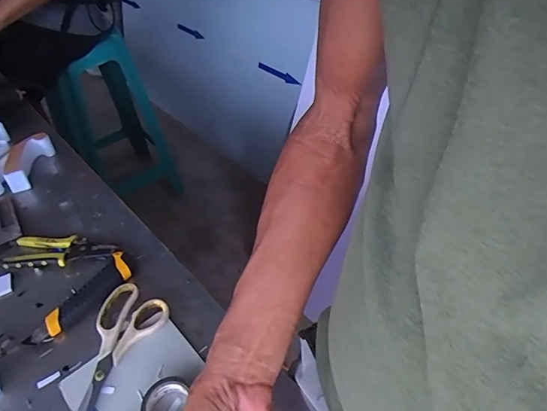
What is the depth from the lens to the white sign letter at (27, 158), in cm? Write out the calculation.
Opposite edges: (47, 134), (8, 186)
Real size across the view ≈ 12.0 cm
Size in the image = √((47 − 8)² + (186 − 134)²) = 65 px
Focal length ≈ 430 px
Distance from the camera = focal length × real size ÷ size in the image = 430 × 12.0 ÷ 65 = 79.4 cm
